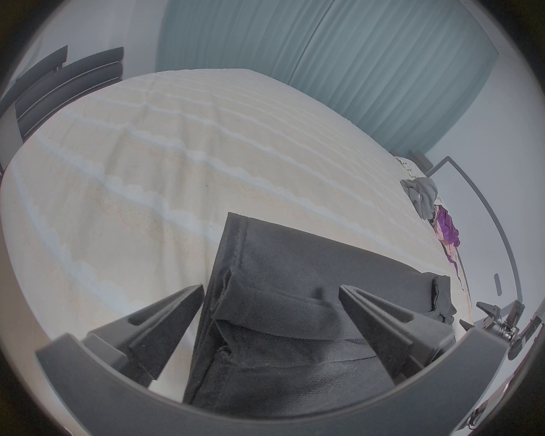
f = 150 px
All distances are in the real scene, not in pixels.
The segment joining pixel (157, 279) and pixel (348, 157) has a length of 437 mm.
As for pixel (141, 165) and pixel (386, 247), the farther away is pixel (386, 247).
The distance between the lens and pixel (358, 267) is 148 mm.
Checking pixel (207, 130) against pixel (343, 89), the one with less depth is pixel (207, 130).
